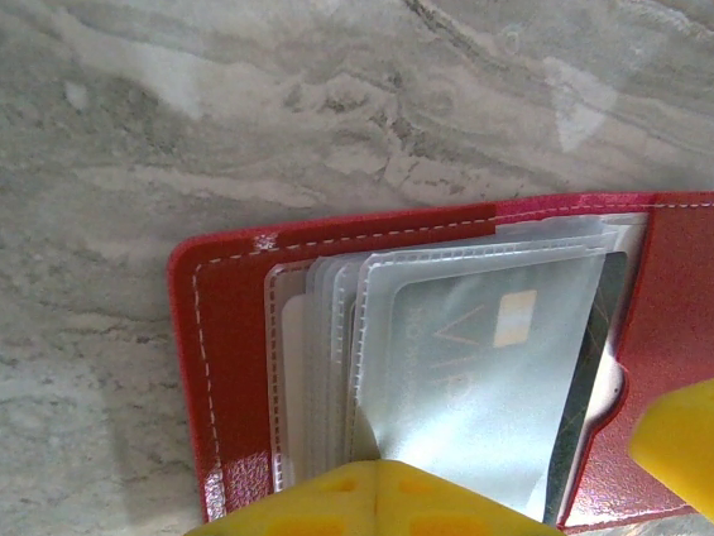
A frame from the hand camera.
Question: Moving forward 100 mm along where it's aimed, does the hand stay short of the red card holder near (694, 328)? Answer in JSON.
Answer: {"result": false}

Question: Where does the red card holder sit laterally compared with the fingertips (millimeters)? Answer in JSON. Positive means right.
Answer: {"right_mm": 86}

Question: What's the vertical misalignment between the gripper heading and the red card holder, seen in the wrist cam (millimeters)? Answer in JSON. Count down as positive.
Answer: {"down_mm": -8}

